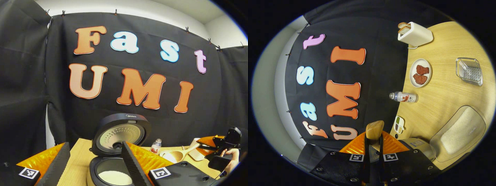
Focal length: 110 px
Relative to the camera, the wooden spoon at column 176, row 155 is deeper than the spot at column 26, row 31 by 23 centimeters.
A string stretched from the wooden spoon at column 176, row 155 to the spot at column 128, row 64 would measure 92 centimeters.
The spot at column 89, row 24 appears at a camera distance of 83 centimeters.
Depth comparison of the spot at column 91, row 56 and the spot at column 136, row 116: the farther is the spot at column 91, row 56.
Measured from the camera, the closer of the spot at column 72, row 171 and the spot at column 171, row 147 is the spot at column 72, row 171.
